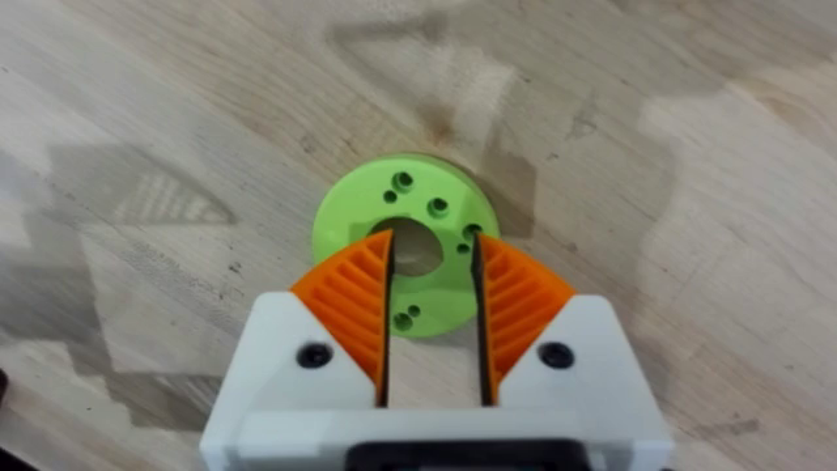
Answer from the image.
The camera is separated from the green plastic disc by 8.2 in.
